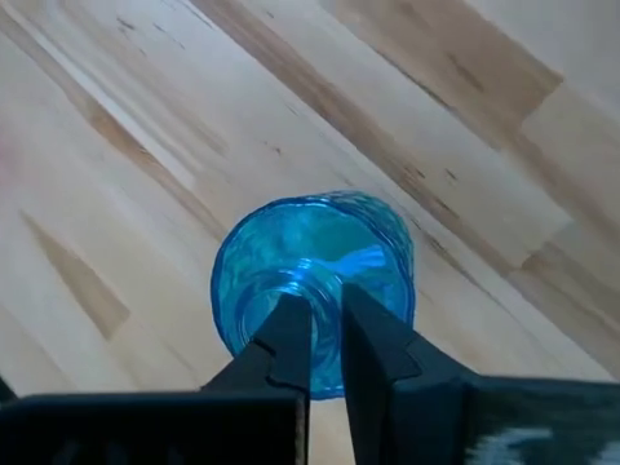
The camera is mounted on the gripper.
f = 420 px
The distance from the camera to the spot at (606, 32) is 20.2cm.
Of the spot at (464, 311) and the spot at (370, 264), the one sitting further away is the spot at (464, 311).
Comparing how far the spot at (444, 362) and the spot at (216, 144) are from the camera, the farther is the spot at (216, 144).
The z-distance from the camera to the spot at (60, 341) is 30.1cm.
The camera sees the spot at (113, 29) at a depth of 26.3cm.
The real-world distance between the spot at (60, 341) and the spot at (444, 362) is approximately 32.0cm.
